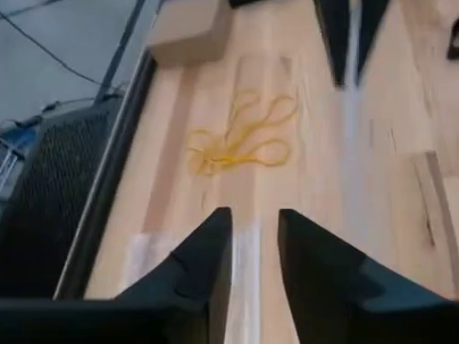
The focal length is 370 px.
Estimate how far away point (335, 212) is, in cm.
34.6
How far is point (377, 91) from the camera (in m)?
0.407
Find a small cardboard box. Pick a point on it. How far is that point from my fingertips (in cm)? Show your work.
Where the fingertips would meet: pixel (258, 227), depth ≈ 11.0 cm
Small cardboard box: pixel (190, 33), depth ≈ 51.7 cm
Forward = object depth - fingertip depth = 51.7 - 11.0 = 40.7 cm
Right of the fingertips ≈ -5.8 cm
Down from the fingertips ≈ -20.2 cm
Distance = √(forward² + right² + down²) = √(40.7² + (-5.8)² + (-20.2)²) = 45.8 cm
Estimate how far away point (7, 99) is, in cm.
237.8
